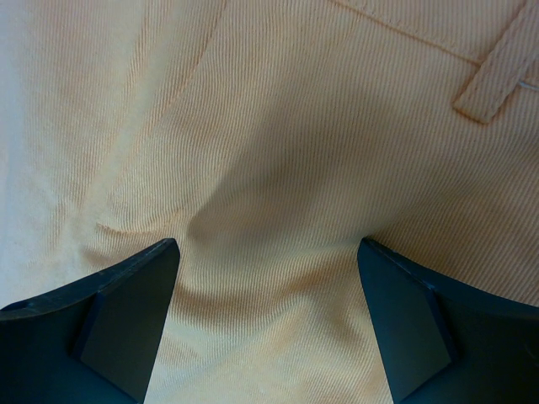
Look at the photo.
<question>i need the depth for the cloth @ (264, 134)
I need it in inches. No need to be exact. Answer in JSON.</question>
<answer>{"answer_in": 6}</answer>
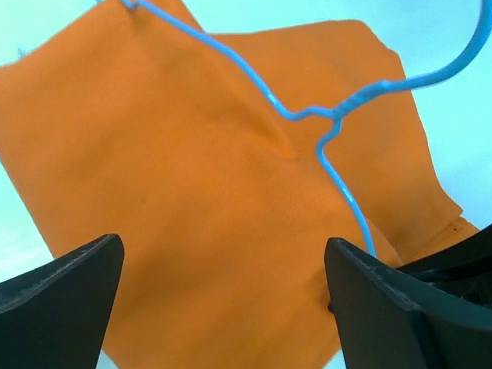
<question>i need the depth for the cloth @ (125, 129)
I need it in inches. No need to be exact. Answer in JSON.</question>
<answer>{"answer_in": 10}</answer>
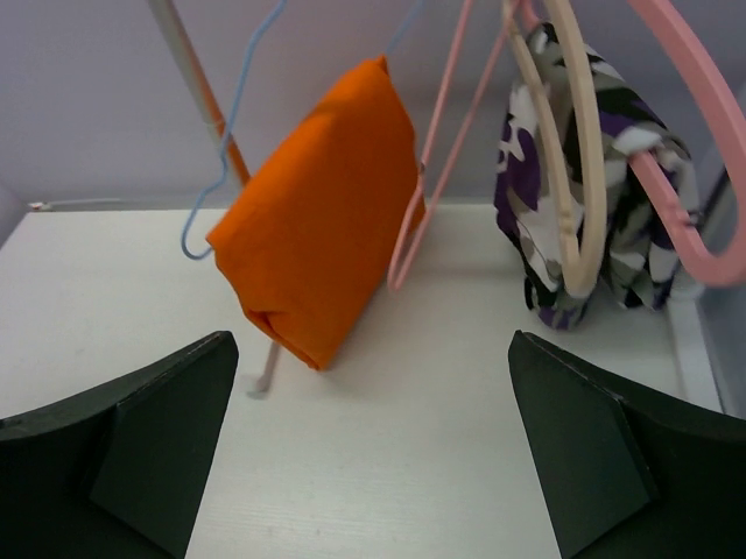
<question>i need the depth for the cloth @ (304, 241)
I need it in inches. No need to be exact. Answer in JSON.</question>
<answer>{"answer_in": 18}</answer>
